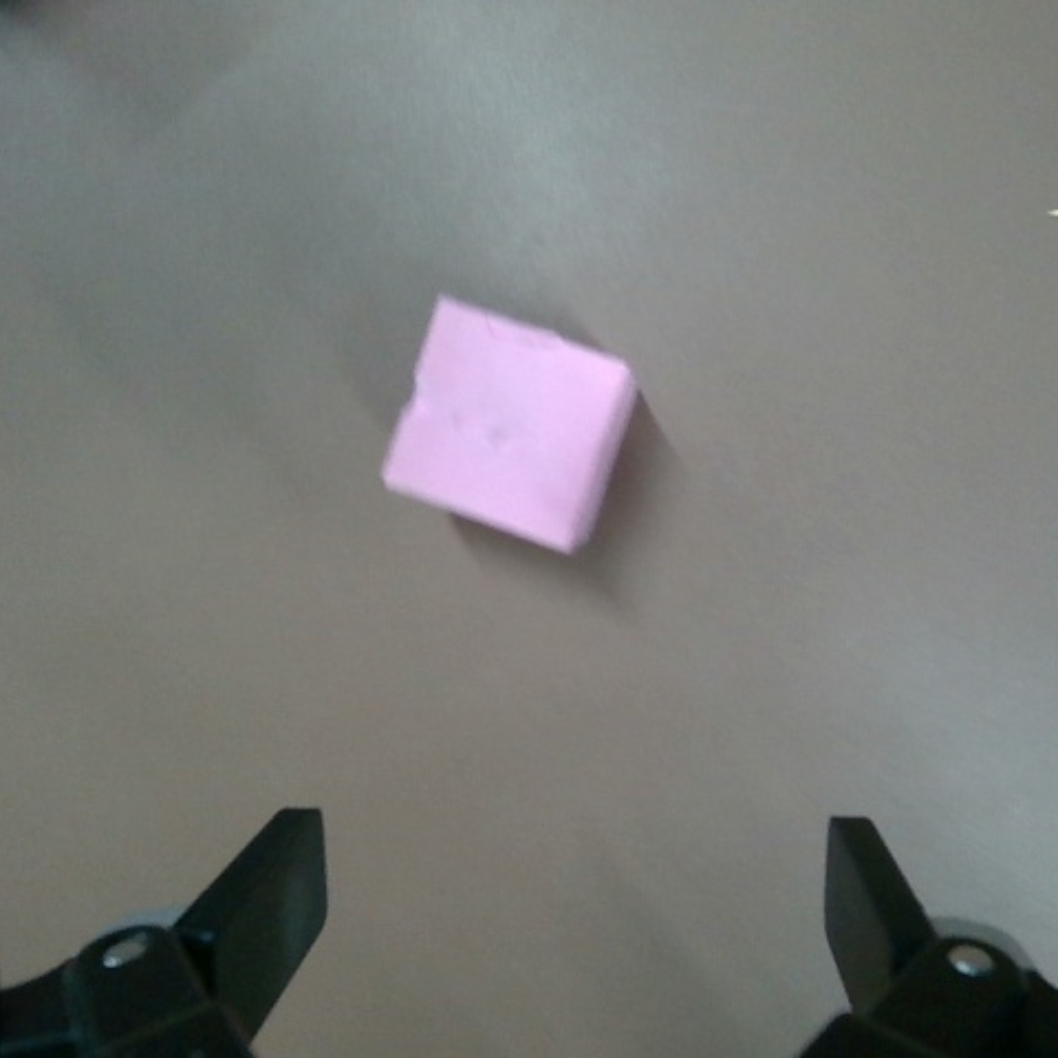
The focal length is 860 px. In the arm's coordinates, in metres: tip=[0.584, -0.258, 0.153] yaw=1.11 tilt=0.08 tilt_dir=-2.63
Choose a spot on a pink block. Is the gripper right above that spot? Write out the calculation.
Pink block: pixel (508, 430)
Going straight down, the gripper lands at: (631, 684)
Error right in the image ≈ -0.033 m
Error up in the image ≈ 0.091 m
Image right, in the arm's axes = (cos(yaw), sin(yaw)) = (cos(1.11), sin(1.11)) = (0.445, 0.896)
Image up, in the arm's axes = (-sin(yaw), cos(yaw)) = (-0.896, 0.445)
Move = error right · image right + error up · image up = -0.033 · (0.445, 0.896) + 0.091 · (-0.896, 0.445) = (-0.096, 0.011) m
Target = tip + move = (0.584, -0.258) + (-0.096, 0.011) = (0.488, -0.247) m
Distance to move = √((-0.096)² + 0.011²) = 0.097 m
Lined up (within 0.02 m)? 0.097 ≥ 0.02, so no
